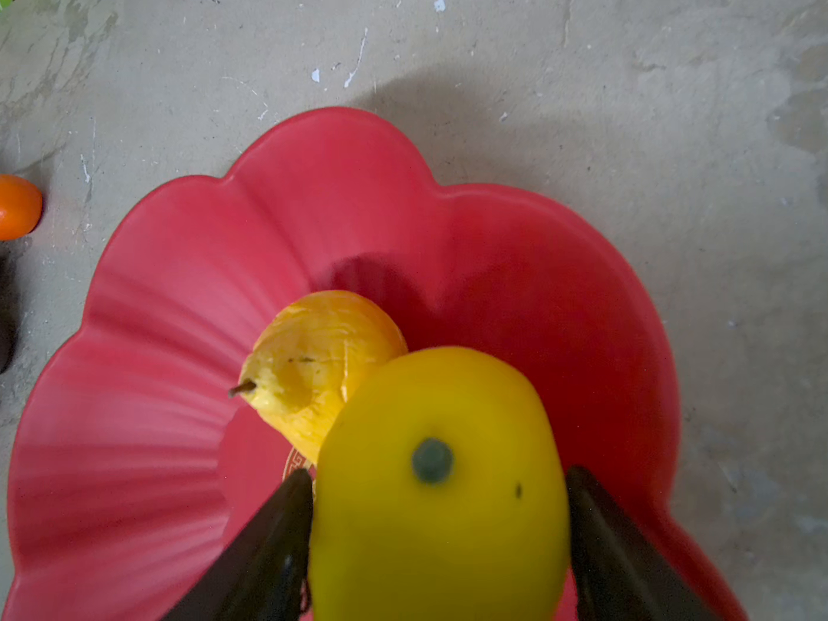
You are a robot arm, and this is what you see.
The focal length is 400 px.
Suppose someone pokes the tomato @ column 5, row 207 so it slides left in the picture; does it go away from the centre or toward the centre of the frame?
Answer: away from the centre
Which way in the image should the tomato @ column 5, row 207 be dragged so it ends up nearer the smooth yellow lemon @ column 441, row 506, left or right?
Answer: right
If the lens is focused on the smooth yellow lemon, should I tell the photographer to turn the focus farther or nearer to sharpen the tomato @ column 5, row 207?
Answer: farther
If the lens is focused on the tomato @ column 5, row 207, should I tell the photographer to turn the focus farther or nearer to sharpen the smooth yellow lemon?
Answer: nearer
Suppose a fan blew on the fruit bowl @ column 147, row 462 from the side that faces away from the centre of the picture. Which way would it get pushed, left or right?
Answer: right
